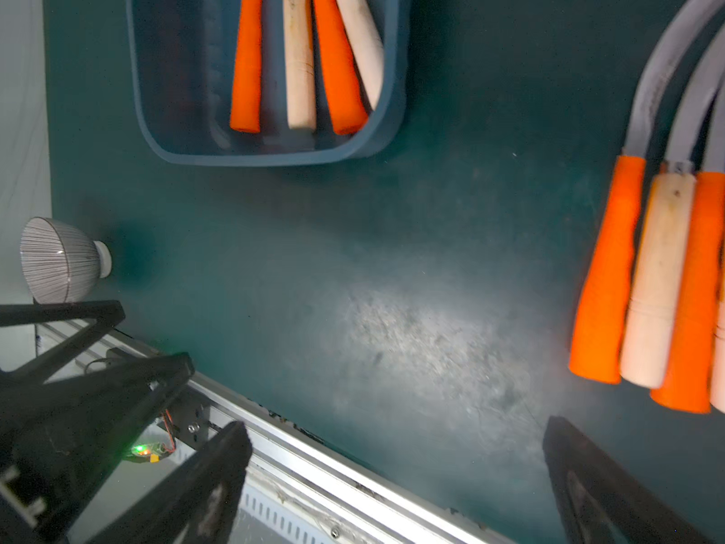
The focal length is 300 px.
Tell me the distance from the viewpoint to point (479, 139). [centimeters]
23.3 centimeters or so.
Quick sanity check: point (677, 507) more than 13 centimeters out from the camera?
Yes.
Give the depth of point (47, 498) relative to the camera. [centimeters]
It's roughly 12.5 centimeters from the lens.
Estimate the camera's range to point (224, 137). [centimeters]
The camera is 33.6 centimeters from point (224, 137).
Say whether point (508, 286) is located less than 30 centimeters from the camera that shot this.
Yes.
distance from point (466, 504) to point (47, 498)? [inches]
Roughly 11.2 inches in a straight line.
